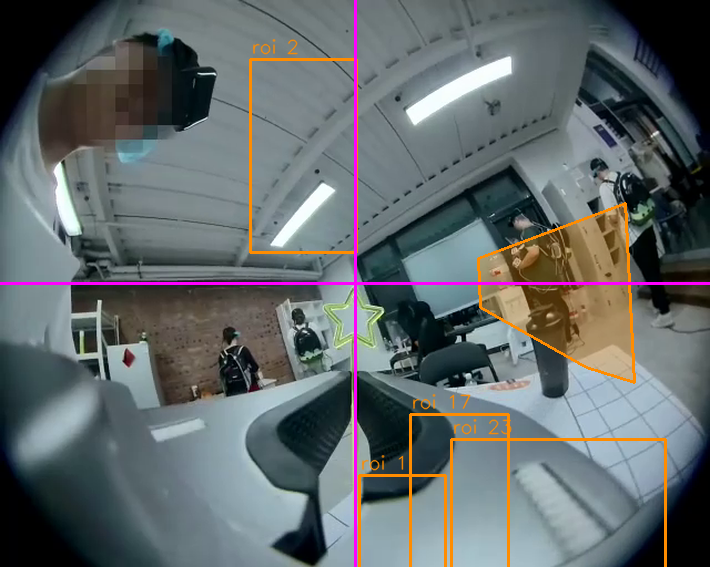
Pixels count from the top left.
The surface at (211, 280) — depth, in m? About 2.27 m from the camera.
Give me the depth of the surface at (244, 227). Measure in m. Looks like 2.18 m.
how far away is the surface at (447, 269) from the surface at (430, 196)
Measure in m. Just about 1.31 m.
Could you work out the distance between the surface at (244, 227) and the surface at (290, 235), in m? 0.78 m or so.
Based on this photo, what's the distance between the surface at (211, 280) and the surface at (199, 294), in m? It's about 0.34 m.
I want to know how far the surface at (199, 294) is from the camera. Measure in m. 2.19 m or so.
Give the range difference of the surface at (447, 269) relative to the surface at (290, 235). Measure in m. 0.56 m farther.
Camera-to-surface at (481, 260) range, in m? Depth: 2.40 m.
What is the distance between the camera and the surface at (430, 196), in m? Around 2.50 m.
